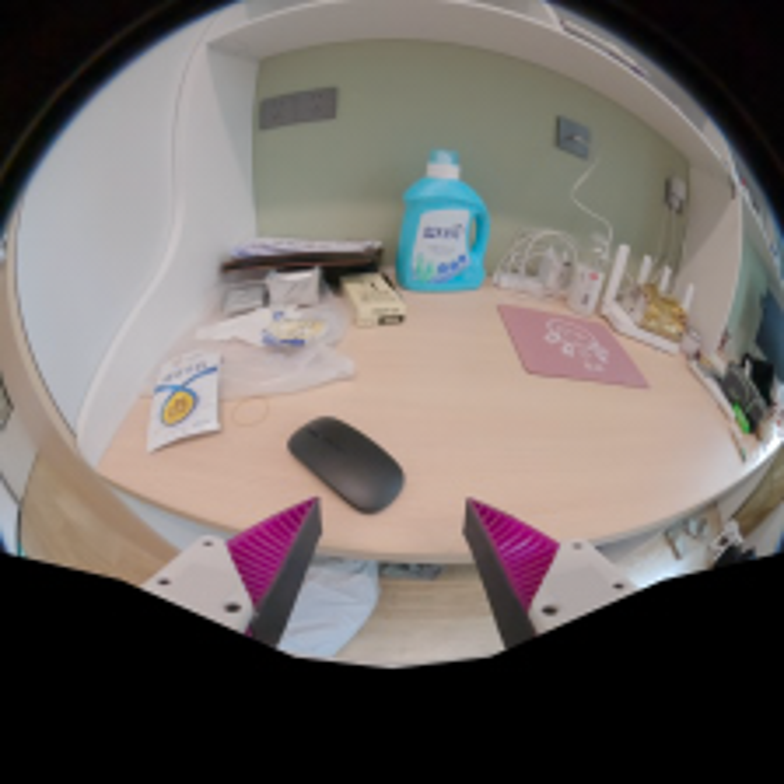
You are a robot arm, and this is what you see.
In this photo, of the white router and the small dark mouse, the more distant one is the white router.
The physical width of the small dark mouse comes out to 0.054 metres.
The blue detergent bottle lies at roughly 0.502 metres from the camera.
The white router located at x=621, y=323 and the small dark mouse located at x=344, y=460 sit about 0.607 metres from each other.
